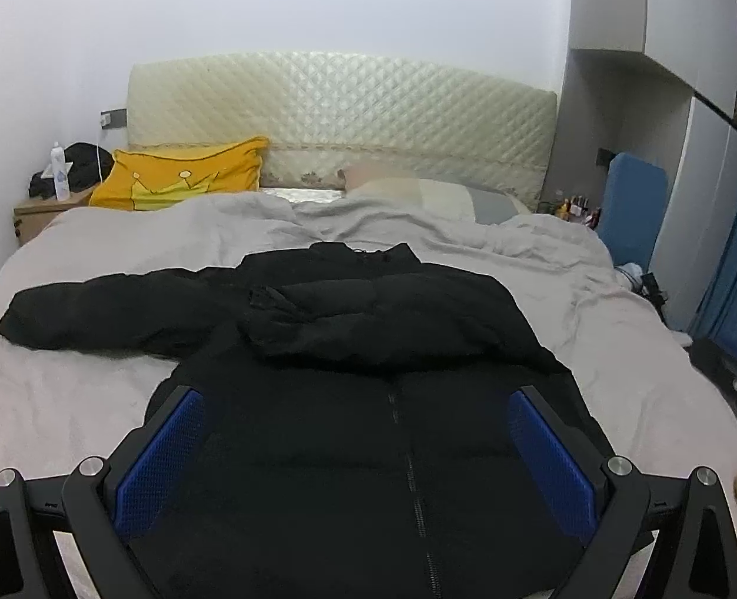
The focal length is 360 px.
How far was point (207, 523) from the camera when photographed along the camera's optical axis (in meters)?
0.25

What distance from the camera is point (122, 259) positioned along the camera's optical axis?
0.66 metres

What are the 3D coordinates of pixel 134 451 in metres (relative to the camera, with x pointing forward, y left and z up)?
(0.072, 0.059, -0.039)

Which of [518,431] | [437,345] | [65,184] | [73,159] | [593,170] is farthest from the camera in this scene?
[593,170]

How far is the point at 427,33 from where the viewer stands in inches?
43.32

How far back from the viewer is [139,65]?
0.97 metres

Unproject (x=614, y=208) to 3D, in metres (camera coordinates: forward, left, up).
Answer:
(1.019, -0.862, 0.303)

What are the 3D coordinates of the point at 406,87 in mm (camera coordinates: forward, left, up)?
(1152, -146, 768)

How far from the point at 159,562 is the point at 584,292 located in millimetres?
934

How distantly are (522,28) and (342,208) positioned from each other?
1161 mm

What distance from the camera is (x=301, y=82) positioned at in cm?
111.1

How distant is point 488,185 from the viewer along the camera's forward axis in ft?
4.45

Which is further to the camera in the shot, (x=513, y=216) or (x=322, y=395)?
(x=513, y=216)

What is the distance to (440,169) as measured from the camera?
131.3 centimetres

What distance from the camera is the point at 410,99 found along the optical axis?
117.5cm

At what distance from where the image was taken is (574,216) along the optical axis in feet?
4.66

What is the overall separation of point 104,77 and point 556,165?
2.02m

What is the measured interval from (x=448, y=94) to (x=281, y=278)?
1020mm

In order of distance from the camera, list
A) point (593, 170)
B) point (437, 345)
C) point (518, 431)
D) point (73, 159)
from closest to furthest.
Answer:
point (518, 431)
point (437, 345)
point (73, 159)
point (593, 170)

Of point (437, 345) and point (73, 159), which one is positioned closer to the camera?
point (437, 345)

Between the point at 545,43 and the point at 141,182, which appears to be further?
the point at 545,43

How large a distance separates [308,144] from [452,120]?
54.7cm

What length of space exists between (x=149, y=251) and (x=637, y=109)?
6.199 feet
